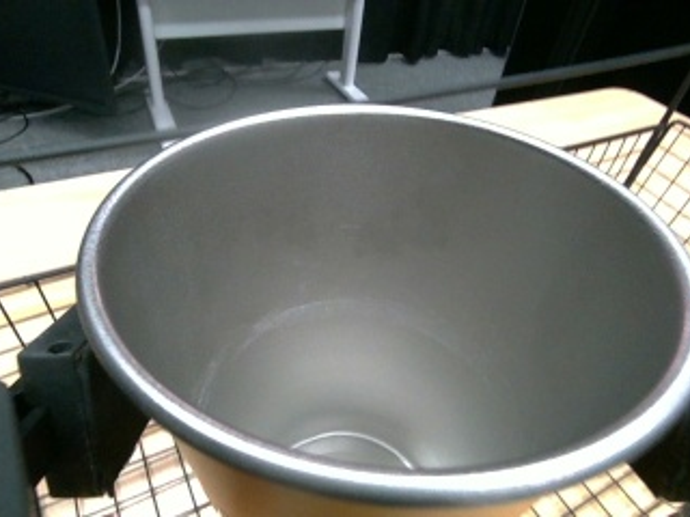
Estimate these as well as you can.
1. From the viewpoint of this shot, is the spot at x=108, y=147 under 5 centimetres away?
No
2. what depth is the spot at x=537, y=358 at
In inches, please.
3.5 inches
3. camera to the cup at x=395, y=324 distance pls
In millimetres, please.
114 millimetres
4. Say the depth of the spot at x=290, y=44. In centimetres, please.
200.7 centimetres
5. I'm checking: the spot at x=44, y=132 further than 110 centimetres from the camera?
Yes
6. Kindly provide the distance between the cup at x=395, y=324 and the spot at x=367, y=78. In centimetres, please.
210.6 centimetres
